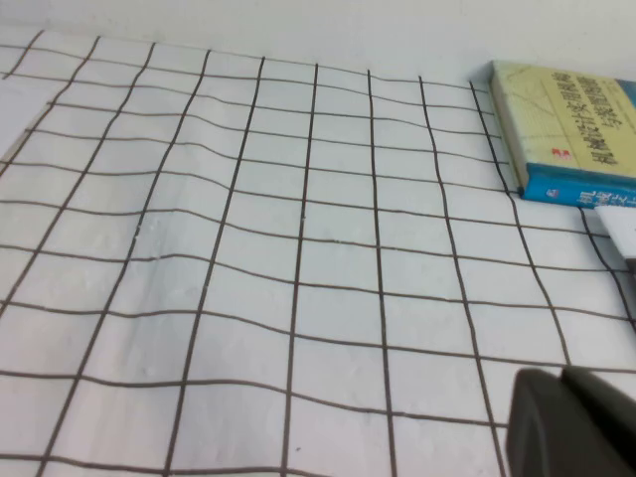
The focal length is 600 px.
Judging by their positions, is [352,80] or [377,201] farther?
[352,80]

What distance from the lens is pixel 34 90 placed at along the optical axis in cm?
45.4

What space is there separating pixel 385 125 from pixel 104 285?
268 millimetres

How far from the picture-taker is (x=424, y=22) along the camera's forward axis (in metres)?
0.536

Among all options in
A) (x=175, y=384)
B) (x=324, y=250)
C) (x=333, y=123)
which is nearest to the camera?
(x=175, y=384)

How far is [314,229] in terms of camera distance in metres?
0.380

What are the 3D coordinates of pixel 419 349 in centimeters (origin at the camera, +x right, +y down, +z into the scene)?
(5.5, 5.1, 31.7)

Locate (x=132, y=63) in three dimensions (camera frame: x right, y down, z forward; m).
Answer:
(-0.154, -0.158, 0.510)

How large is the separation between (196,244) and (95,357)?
89 mm

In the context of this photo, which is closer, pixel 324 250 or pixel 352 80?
pixel 324 250

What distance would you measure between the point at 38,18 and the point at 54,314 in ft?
1.148

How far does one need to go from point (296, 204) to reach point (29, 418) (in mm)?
204

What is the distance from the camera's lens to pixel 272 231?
372 mm

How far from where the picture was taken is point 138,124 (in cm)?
44.0

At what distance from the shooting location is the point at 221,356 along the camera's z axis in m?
0.292

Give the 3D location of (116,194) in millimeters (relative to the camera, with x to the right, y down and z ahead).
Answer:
(-124, -36, 377)

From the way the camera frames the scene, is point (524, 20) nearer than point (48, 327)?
No

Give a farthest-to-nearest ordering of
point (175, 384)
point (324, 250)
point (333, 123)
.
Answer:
1. point (333, 123)
2. point (324, 250)
3. point (175, 384)

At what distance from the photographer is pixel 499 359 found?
0.320 m

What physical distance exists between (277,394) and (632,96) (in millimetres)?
439

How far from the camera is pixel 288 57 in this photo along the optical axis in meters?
0.557

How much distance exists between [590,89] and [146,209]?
1.314 feet

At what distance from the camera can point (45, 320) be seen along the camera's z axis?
0.298 metres
